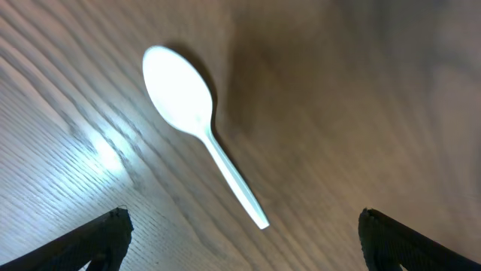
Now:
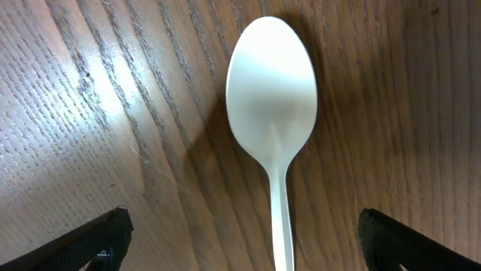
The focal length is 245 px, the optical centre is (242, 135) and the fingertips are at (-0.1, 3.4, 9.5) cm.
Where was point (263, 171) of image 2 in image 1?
[199, 139]
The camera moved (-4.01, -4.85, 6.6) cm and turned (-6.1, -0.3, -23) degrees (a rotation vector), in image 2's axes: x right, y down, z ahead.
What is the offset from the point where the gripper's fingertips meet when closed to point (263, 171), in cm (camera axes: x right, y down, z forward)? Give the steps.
In image 1: (199, 139)
Lens distortion: small
Corrected for the turn = (199, 139) rotated by (6.1, 0.3, 23) degrees = (207, 97)
Parallax in y = 97 - 171 = -74 px
Pixels from centre = 97 - 135 = -38 px
Depth = (focal length * move down - pixels from centre * move ahead) / parallax = (245 * (-4.85) - (-38) * 6.6) / (-74) = (-1188.25 - (-250.8)) / (-74) = -937.45 / (-74) = 12.7 cm
Right of the camera = (x - centre x) * depth / focal length = (263 - 242) * 12.7 / 245 = 1.1 cm
Down from the camera = (y - centre y) * depth / focal length = (171 - 135) * 12.7 / 245 = 1.9 cm
From the fingertips = (right, down, depth) - fingertips = (1.1, 1.9, 12.7) - (-0.1, 3.4, 9.5) = (1.2, -1.5, 3.2) cm
Is that point where the fingertips would close? no
